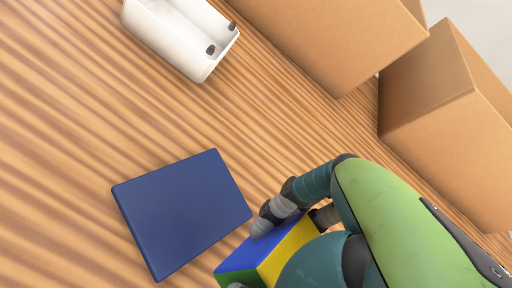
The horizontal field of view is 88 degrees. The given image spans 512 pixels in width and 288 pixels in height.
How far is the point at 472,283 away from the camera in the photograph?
65mm

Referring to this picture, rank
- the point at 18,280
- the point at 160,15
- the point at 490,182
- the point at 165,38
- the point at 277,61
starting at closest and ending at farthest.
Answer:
the point at 18,280
the point at 165,38
the point at 160,15
the point at 277,61
the point at 490,182

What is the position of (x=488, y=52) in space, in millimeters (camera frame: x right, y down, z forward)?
(1243, -489, 1415)

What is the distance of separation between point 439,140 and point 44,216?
666 millimetres

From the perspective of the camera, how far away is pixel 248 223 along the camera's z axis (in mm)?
325

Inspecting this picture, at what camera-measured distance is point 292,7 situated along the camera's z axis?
469 mm

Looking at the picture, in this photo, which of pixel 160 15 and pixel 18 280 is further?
pixel 160 15

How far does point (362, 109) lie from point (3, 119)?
626 millimetres

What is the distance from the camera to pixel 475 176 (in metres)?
0.60

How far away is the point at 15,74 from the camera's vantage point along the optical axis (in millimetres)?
251

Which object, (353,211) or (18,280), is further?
(18,280)

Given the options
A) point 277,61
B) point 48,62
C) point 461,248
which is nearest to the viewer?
point 461,248

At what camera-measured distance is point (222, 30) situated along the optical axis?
1.334 feet

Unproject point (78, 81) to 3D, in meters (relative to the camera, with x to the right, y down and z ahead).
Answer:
(-0.189, -0.067, 0.282)

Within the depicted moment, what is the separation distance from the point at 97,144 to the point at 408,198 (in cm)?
27.4

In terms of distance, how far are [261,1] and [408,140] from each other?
0.43 metres

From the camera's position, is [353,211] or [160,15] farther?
[160,15]

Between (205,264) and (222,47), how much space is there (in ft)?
1.05

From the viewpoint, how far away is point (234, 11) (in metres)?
0.51

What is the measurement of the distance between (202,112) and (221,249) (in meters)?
0.17

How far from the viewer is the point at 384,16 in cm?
43.4

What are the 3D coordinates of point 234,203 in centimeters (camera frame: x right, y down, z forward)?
(-2.6, 7.1, 31.6)

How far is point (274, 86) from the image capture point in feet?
1.56
